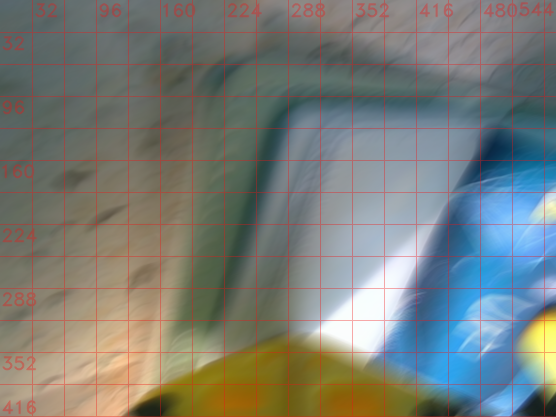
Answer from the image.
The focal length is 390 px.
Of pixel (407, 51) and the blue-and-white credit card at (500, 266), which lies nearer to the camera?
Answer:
Closer: pixel (407, 51)
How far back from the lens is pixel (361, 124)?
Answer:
Its depth is about 6.4 cm.
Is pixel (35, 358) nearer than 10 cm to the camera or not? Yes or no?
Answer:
yes
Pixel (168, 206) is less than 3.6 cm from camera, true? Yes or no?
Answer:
no
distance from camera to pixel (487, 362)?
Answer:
Approximately 12.3 cm.
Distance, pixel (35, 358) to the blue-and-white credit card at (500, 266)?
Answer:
My estimate is 11.3 cm.
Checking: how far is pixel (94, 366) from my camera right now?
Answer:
The camera is 7.0 cm from pixel (94, 366).
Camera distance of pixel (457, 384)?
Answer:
It's 12.9 cm away.
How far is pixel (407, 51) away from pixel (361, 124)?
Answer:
Just about 2.6 cm.
